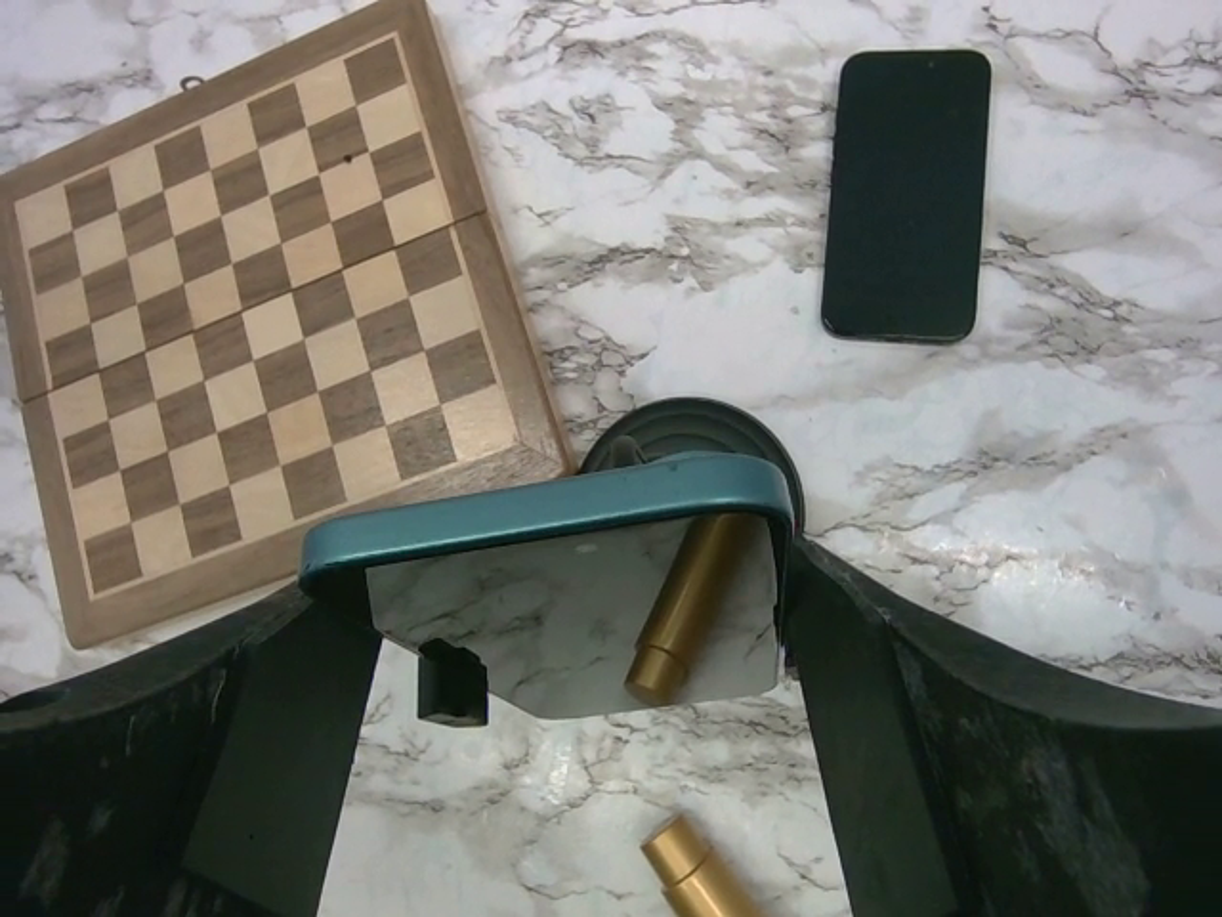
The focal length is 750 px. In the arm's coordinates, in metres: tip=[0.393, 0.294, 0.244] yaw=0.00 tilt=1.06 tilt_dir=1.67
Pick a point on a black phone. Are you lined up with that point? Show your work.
Black phone: at (905, 214)
Spot straight below the gripper: (585, 561)
Error right in the picture ≈ 0.112 m
Error up in the picture ≈ 0.174 m
Picture right, in the arm's axes = (cos(yaw), sin(yaw)) = (cos(0.00), sin(0.00)) = (1.000, 0.000)
Picture up, in the arm's axes = (-sin(yaw), cos(yaw)) = (0.000, 1.000)
Move = error right * picture right + error up * picture up = 0.112 * (1.000, 0.000) + 0.174 * (0.000, 1.000) = (0.112, 0.174) m
Target = tip + move = (0.393, 0.294) + (0.112, 0.174) = (0.505, 0.468) m
Length of the move = sqrt(0.112^2 + 0.174^2) = 0.207 m
Lined up (within 0.02 m)? 0.207 >= 0.02, so no
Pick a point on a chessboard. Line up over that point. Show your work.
Chessboard: at (270, 335)
Spot straight below the gripper: (585, 561)
Error right in the picture ≈ -0.216 m
Error up in the picture ≈ 0.133 m
Picture right, in the arm's axes = (cos(yaw), sin(yaw)) = (cos(0.00), sin(0.00)) = (1.000, 0.000)
Picture up, in the arm's axes = (-sin(yaw), cos(yaw)) = (0.000, 1.000)
Move = error right * picture right + error up * picture up = -0.216 * (1.000, 0.000) + 0.133 * (0.000, 1.000) = (-0.216, 0.133) m
Target = tip + move = (0.393, 0.294) + (-0.216, 0.133) = (0.177, 0.427) m
Length of the move = sqrt((-0.216)^2 + 0.133^2) = 0.254 m
Lined up to begin with (within 0.02 m)? 0.254 >= 0.02, so no
